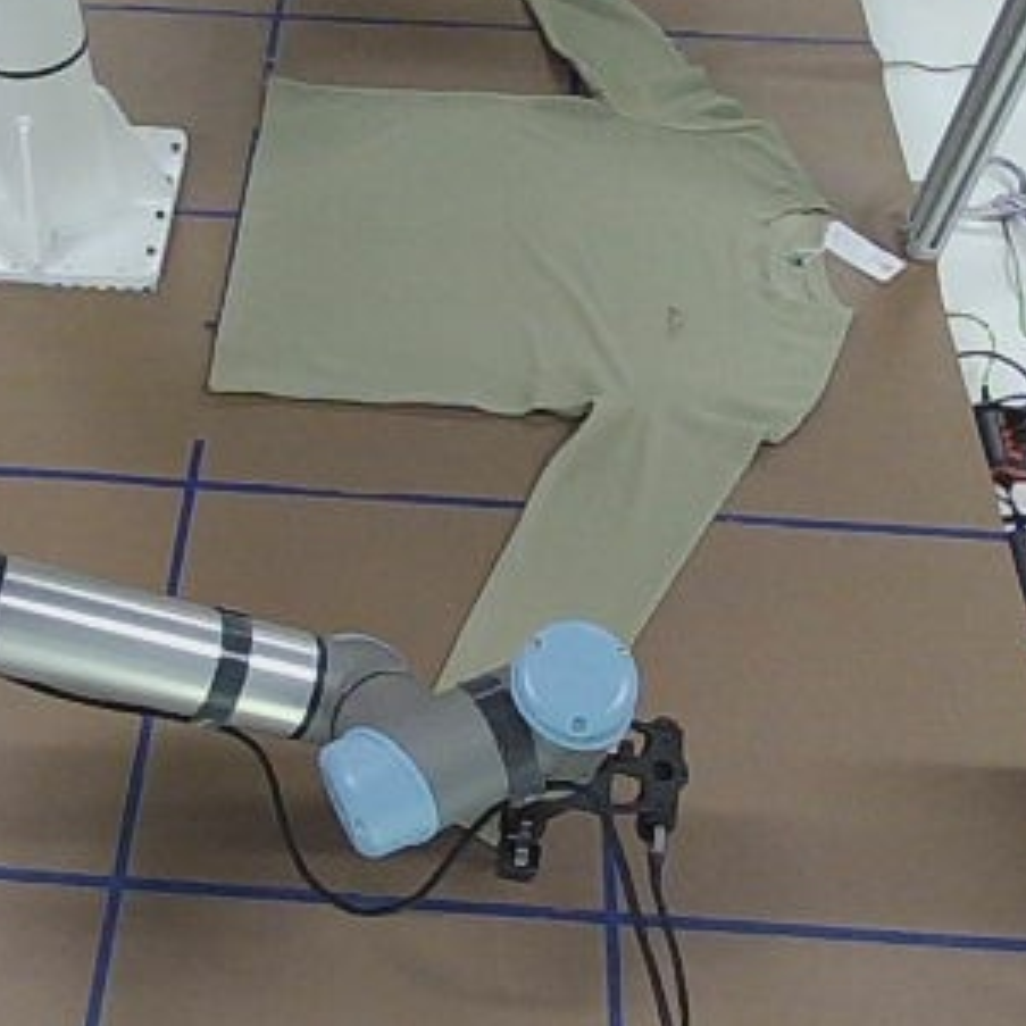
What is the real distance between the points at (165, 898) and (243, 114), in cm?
100.0
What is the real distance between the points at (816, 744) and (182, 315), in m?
0.785
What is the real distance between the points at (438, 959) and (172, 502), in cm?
50.5
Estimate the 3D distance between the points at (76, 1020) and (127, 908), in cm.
9.1
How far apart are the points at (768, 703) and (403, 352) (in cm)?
52.3
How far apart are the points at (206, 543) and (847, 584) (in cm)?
61.0
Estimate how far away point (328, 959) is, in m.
0.985
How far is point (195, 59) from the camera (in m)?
1.651
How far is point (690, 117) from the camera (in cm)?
157.8
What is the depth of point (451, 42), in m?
1.689
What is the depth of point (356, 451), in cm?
127.4
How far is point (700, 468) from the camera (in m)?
1.263
